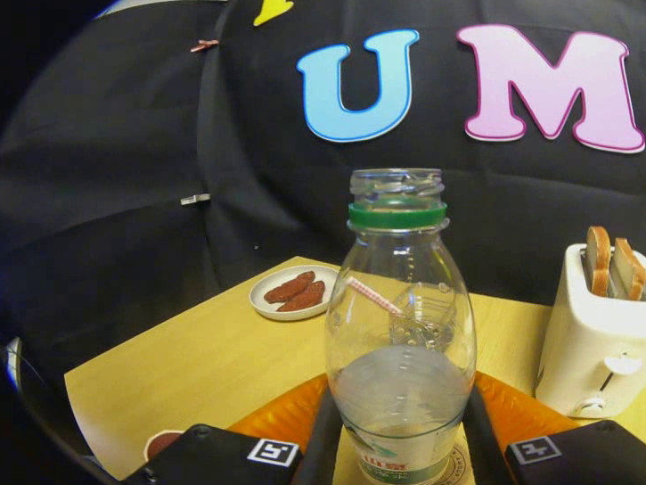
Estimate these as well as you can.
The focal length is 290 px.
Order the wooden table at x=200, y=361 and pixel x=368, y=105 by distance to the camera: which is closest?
the wooden table at x=200, y=361
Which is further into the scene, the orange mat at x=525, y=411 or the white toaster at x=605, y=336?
the white toaster
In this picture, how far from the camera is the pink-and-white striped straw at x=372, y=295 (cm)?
8.6 cm
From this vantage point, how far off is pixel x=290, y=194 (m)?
0.826 m
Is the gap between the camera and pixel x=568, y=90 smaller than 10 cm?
no
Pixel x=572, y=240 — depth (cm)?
38.3 cm
